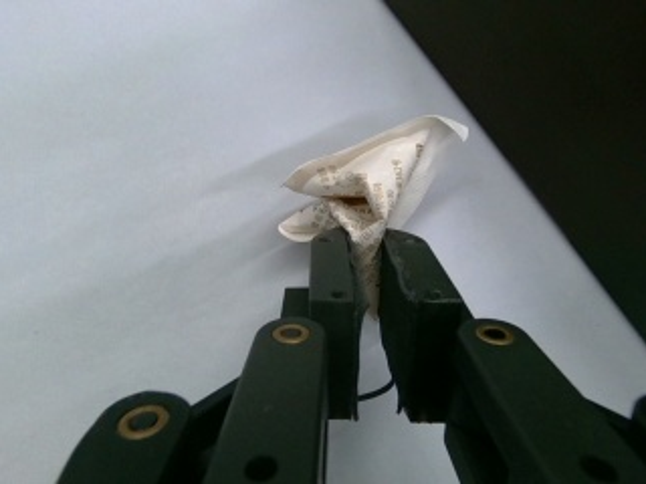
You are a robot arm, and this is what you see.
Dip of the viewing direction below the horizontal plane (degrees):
74
